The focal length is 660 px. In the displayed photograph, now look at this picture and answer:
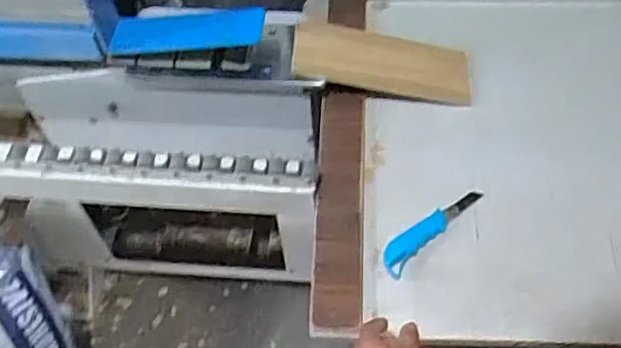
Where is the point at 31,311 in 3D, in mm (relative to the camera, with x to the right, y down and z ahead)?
(-611, 302, 1449)

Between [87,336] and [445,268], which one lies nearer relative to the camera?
[445,268]

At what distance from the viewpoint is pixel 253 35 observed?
107.6 centimetres

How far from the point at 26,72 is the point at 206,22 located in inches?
13.21

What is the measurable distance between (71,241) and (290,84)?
3.128ft

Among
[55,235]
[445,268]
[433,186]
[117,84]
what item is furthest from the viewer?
[55,235]

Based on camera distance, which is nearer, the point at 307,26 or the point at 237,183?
the point at 237,183

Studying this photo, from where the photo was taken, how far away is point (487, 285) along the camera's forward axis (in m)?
0.936

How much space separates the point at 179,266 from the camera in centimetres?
178.8

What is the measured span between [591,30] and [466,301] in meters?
0.610

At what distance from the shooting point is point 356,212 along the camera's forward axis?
999 mm

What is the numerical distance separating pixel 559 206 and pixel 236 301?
108.9cm

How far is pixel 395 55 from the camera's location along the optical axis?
3.753 ft

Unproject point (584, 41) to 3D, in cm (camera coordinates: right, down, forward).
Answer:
(50.0, -24.3, 120.7)

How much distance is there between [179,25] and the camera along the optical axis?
1123 millimetres

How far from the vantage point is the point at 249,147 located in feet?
4.121

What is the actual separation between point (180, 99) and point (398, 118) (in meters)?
0.389

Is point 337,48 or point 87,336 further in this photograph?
point 87,336

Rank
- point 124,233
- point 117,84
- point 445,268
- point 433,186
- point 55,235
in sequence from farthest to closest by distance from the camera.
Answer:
1. point 124,233
2. point 55,235
3. point 117,84
4. point 433,186
5. point 445,268

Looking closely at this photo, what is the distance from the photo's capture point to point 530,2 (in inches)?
48.99

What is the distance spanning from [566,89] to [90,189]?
2.718 feet

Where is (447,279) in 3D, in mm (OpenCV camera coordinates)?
(195, 150, 944)

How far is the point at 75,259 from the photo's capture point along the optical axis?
5.829ft
